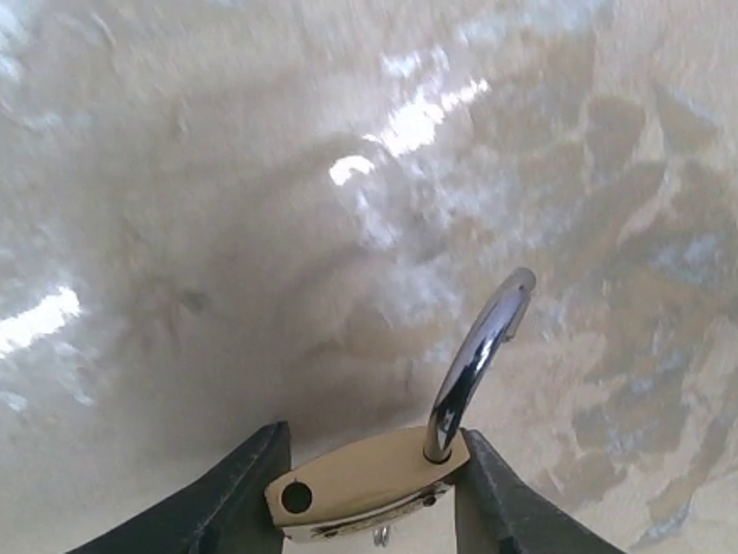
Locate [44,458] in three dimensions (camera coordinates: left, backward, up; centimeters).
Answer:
(6.7, -13.6, -3.8)

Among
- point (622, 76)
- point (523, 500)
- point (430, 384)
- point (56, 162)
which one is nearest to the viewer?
point (523, 500)

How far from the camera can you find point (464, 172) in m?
0.135

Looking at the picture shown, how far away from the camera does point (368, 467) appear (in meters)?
0.116

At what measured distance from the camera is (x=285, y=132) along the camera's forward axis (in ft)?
0.400

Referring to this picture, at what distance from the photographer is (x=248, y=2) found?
0.112 metres

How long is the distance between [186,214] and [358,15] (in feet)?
0.153

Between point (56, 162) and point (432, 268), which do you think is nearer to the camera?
point (56, 162)

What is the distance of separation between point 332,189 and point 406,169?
0.60 inches

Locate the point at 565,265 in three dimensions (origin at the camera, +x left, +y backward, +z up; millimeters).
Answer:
(-46, -152, 3)

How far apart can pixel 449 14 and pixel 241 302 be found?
0.220 ft

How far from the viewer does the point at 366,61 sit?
12.0cm

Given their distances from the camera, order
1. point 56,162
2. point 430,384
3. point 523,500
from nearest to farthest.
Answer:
1. point 523,500
2. point 56,162
3. point 430,384

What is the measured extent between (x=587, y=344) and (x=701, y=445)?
6.8cm

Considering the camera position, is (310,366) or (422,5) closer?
(422,5)

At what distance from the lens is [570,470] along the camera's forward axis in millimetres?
184

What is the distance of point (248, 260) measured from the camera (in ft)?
0.428

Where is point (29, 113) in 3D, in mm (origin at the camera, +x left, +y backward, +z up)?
(54, -110, 26)

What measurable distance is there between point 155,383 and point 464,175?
3.00 inches

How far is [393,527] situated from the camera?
17.4 centimetres

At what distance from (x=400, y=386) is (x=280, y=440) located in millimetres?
38

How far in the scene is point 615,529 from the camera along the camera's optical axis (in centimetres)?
20.3

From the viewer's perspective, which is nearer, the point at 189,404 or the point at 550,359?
the point at 189,404
